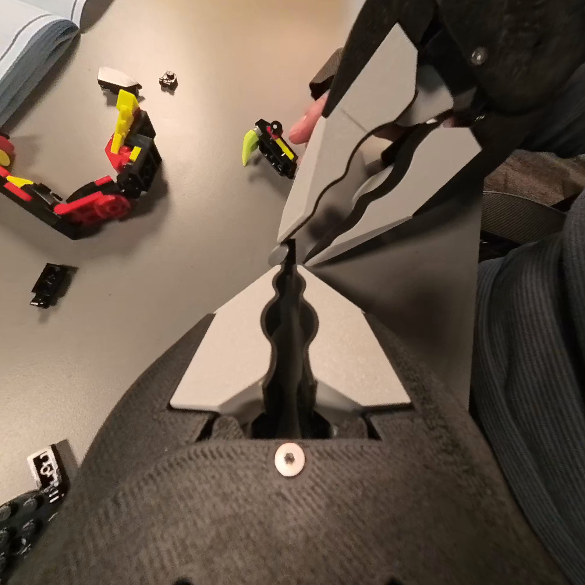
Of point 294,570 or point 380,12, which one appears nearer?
point 294,570

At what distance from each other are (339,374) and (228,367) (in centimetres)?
3.3

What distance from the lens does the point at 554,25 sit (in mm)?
95

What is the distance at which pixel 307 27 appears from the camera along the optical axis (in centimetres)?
23.8

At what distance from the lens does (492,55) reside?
9.9 centimetres

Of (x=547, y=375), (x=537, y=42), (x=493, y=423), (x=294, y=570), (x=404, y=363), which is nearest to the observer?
(x=294, y=570)

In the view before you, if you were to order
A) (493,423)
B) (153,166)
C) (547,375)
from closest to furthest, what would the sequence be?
(153,166) < (547,375) < (493,423)

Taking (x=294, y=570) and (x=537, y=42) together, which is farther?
(x=537, y=42)

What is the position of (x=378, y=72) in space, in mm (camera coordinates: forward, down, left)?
(104, -93, -36)

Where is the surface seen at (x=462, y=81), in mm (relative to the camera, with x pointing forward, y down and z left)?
(109, -94, -76)

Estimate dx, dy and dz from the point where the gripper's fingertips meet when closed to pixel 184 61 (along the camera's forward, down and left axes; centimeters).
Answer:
(3.6, -16.3, 8.3)

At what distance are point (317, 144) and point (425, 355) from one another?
14.4 centimetres

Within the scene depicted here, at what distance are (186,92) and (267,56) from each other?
0.09 meters

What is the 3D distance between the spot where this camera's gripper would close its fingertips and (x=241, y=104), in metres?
0.14

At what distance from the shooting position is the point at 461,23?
9.4cm

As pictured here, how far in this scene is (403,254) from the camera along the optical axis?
185 millimetres

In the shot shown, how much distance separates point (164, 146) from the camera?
0.535ft

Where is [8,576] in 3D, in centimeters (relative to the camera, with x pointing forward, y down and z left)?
(9.0, 10.4, 10.4)

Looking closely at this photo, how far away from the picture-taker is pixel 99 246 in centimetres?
13.5

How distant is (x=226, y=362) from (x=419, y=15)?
0.489ft

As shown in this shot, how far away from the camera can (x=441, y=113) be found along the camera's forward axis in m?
0.12

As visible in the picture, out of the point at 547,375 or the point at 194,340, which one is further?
the point at 547,375

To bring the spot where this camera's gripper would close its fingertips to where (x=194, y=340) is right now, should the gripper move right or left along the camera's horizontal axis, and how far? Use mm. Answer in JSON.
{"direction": "left", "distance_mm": 33}

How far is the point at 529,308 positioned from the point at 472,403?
0.09 metres

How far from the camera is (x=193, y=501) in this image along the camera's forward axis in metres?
0.04

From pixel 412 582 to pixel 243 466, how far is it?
31mm

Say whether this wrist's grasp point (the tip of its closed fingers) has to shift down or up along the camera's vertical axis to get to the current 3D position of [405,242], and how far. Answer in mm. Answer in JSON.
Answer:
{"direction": "up", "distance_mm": 23}
